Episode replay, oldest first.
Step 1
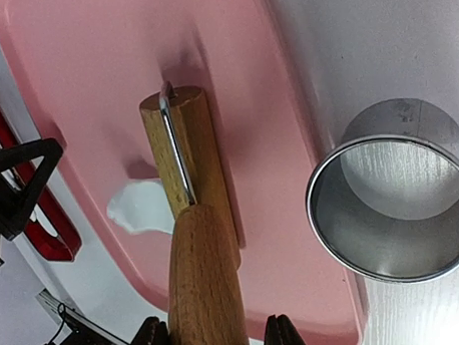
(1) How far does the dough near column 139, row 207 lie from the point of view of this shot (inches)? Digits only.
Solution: 8.2
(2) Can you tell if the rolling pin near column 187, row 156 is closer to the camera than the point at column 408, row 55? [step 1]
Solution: nope
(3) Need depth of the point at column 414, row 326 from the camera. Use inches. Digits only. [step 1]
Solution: 6.6
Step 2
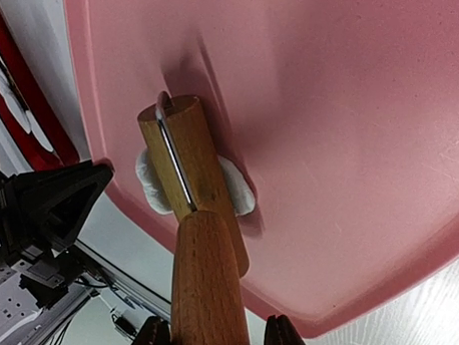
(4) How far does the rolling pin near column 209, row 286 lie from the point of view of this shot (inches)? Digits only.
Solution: 4.0
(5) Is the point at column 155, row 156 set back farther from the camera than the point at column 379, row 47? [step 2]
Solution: yep
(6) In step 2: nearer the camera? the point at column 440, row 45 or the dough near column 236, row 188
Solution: point at column 440, row 45
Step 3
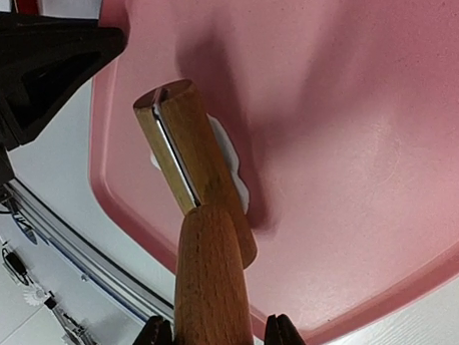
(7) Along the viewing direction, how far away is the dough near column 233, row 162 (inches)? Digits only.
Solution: 7.0
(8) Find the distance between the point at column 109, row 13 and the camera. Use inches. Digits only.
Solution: 6.4
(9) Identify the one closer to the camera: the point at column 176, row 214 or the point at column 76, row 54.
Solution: point at column 76, row 54
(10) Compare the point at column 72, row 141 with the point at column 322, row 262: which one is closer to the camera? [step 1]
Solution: point at column 322, row 262
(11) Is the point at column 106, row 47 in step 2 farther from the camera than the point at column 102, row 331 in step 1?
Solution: nope
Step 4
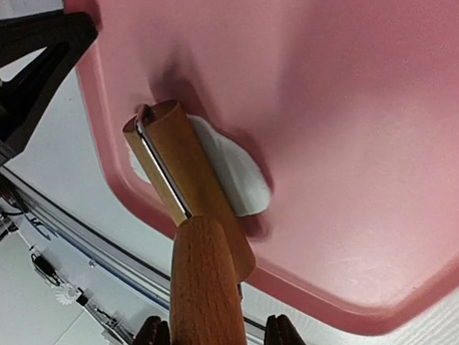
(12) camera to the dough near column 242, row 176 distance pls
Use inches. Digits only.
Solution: 6.7
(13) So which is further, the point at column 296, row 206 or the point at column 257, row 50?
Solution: point at column 296, row 206
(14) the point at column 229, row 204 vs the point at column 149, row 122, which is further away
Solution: point at column 229, row 204
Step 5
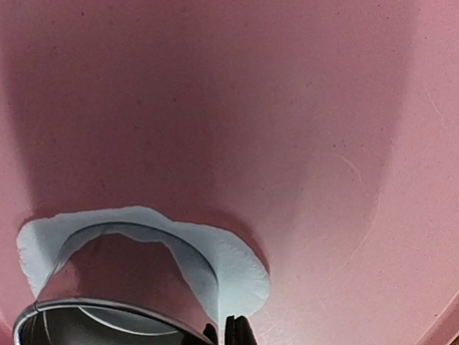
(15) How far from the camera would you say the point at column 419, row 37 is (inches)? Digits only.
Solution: 3.0
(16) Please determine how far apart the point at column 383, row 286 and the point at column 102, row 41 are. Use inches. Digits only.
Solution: 5.0
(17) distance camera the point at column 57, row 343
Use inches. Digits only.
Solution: 3.6
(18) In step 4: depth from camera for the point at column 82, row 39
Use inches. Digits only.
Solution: 6.0
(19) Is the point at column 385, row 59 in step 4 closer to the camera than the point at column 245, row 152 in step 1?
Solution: yep
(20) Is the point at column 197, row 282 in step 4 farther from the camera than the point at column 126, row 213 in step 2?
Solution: nope
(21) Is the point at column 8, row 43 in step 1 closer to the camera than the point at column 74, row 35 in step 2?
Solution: nope
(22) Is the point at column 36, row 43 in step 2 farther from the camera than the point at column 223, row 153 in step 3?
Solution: yep
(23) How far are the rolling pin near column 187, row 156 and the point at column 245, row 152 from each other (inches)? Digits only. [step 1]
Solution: 1.2
